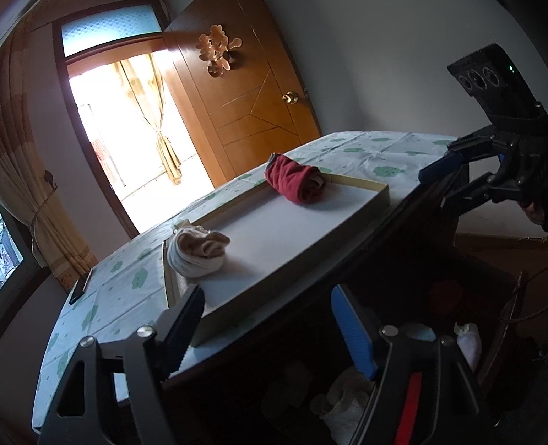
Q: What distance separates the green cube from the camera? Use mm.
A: I'd need a view that shows the green cube, and this one doesn't.
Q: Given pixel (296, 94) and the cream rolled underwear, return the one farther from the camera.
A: I think pixel (296, 94).
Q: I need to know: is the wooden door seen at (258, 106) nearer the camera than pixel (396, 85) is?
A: nope
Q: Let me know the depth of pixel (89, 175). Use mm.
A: Approximately 751 millimetres.
